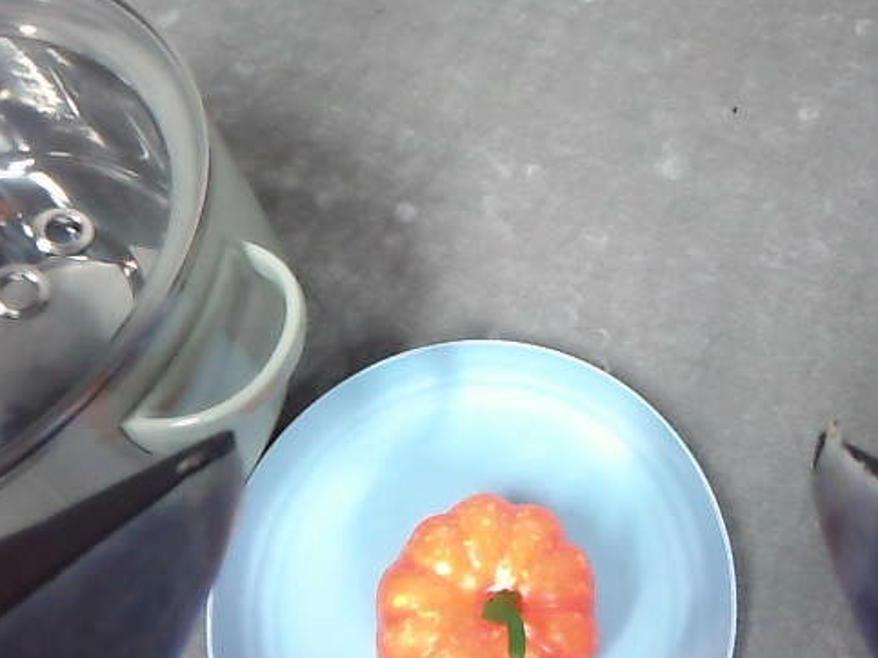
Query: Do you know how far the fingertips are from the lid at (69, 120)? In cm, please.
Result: Roughly 30.2cm.
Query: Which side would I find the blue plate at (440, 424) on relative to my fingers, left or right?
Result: Left.
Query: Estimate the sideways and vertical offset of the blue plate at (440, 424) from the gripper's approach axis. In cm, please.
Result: Left 4.0cm; down 11.3cm.
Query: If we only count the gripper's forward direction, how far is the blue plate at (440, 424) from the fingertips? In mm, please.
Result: Roughly 204mm.
